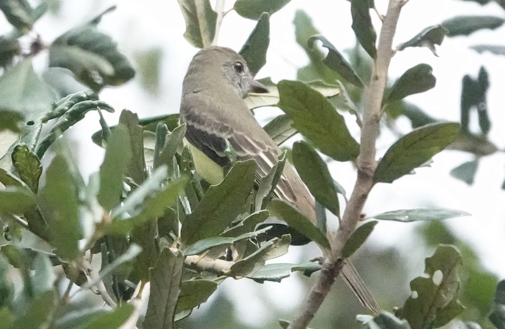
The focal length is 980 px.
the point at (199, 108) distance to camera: 56.9 cm.
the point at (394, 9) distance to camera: 32.4 cm.
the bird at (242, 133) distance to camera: 54.1 cm.
